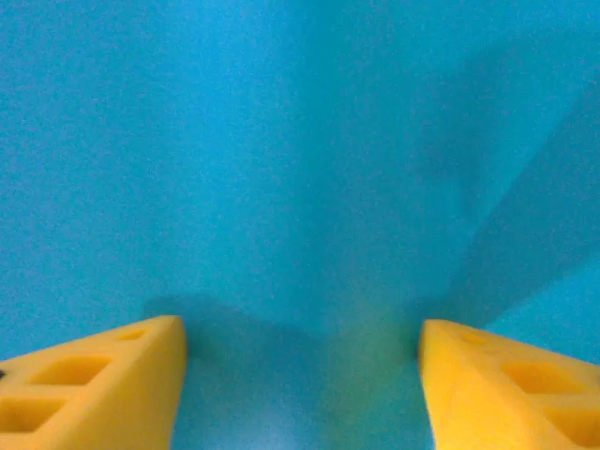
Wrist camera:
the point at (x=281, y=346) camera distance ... 9 centimetres.
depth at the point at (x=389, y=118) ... 9 centimetres.
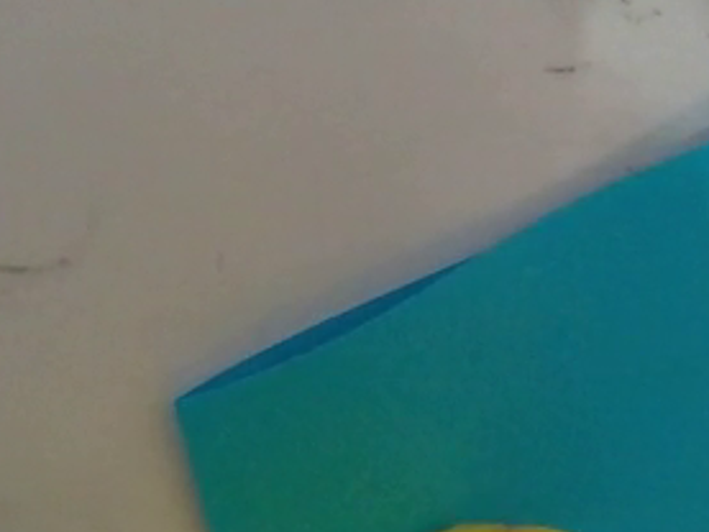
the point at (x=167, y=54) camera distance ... 6 centimetres.
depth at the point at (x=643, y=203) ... 9 centimetres.
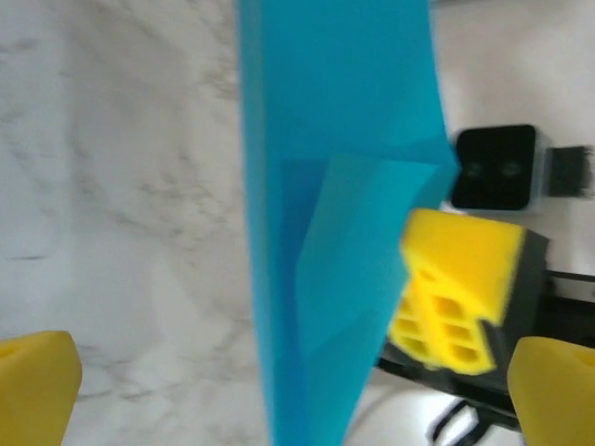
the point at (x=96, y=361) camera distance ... 23 centimetres.
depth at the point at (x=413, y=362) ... 17 centimetres.
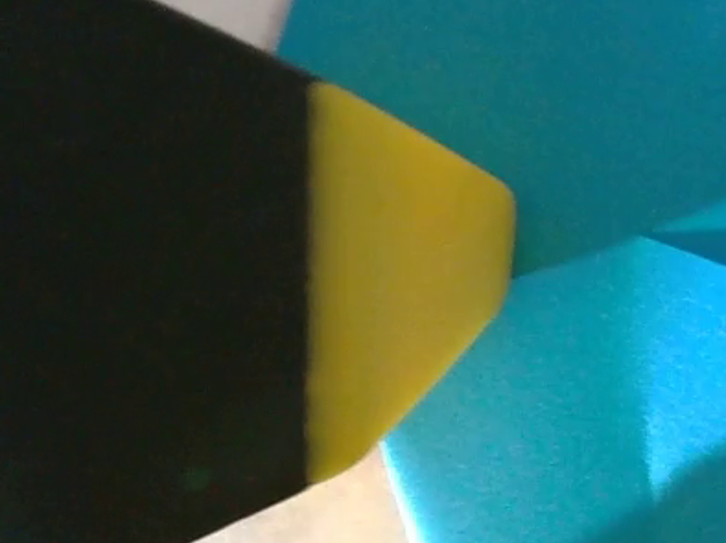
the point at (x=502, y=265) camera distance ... 9 centimetres.
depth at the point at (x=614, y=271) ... 8 centimetres.
